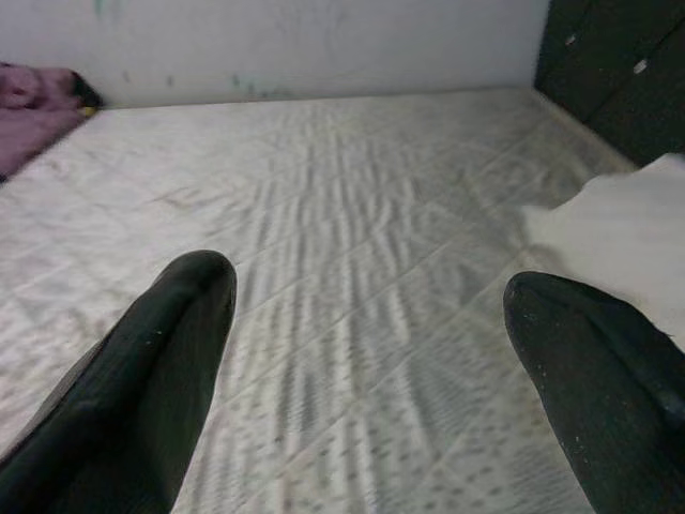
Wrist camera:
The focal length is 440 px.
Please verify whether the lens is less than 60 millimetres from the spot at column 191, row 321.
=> No.
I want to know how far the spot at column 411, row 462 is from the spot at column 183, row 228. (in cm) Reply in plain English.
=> Taking depth into account, the spot at column 411, row 462 and the spot at column 183, row 228 are 53.4 centimetres apart.
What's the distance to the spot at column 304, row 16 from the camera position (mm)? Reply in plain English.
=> From the viewpoint of this photo, the spot at column 304, row 16 is 1145 millimetres away.
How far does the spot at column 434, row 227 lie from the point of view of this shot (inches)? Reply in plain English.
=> The depth of the spot at column 434, row 227 is 28.3 inches.
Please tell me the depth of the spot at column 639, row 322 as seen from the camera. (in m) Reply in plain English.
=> Looking through the camera, the spot at column 639, row 322 is about 0.071 metres away.
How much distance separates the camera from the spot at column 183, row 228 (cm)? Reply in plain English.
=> The spot at column 183, row 228 is at a depth of 74.6 centimetres.
